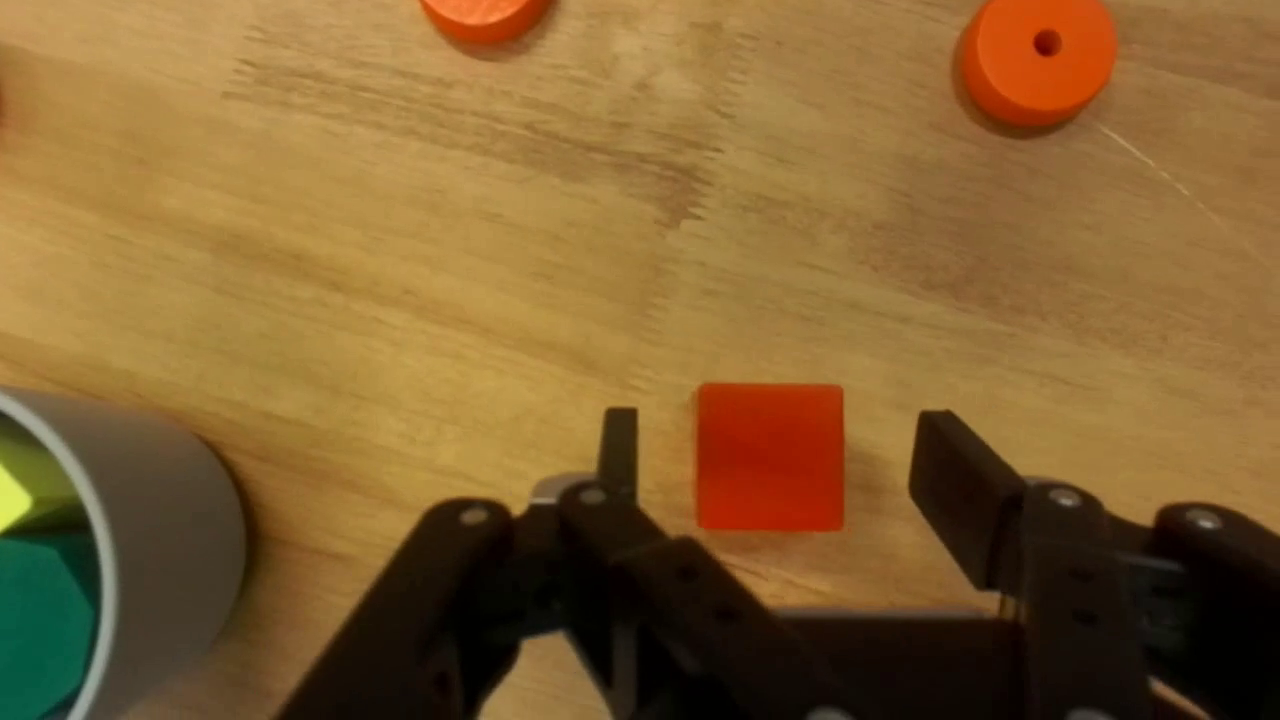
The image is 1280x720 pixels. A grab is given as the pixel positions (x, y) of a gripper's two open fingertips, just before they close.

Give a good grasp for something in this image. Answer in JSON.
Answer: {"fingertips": [[649, 451], [862, 452]]}

